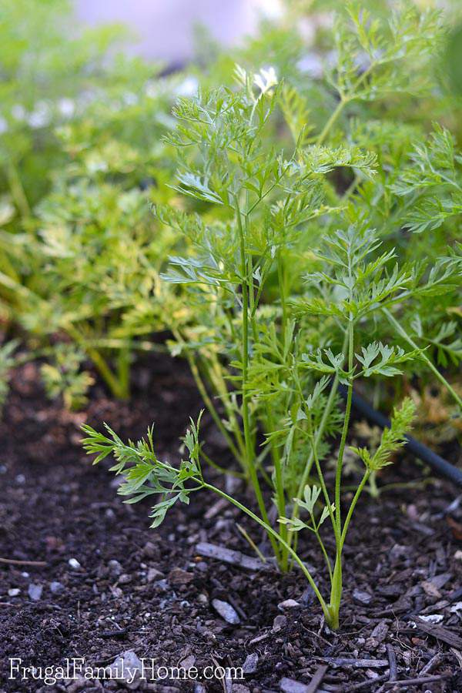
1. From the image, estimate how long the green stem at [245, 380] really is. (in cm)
18.0 centimetres
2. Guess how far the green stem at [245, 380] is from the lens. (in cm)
48.3 centimetres
